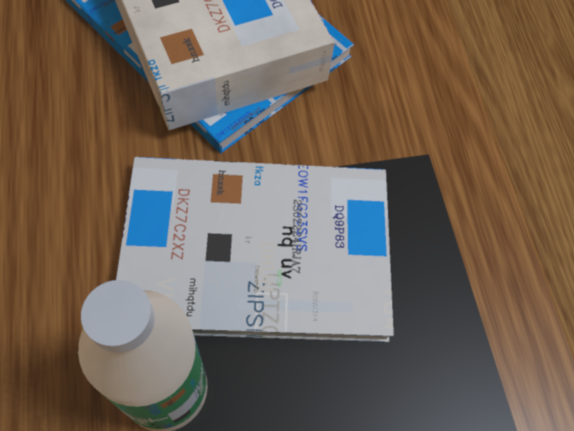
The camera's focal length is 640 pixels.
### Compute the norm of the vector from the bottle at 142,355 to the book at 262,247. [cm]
~18.6 centimeters

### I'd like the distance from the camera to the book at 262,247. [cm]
~47.6 centimeters

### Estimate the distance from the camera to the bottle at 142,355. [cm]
~30.1 centimeters

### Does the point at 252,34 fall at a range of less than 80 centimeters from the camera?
yes

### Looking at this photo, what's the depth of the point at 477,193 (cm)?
~52.8 centimeters

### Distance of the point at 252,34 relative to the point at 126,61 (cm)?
~13.2 centimeters

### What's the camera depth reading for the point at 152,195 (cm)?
~49.0 centimeters

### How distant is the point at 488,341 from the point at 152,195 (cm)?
~27.6 centimeters

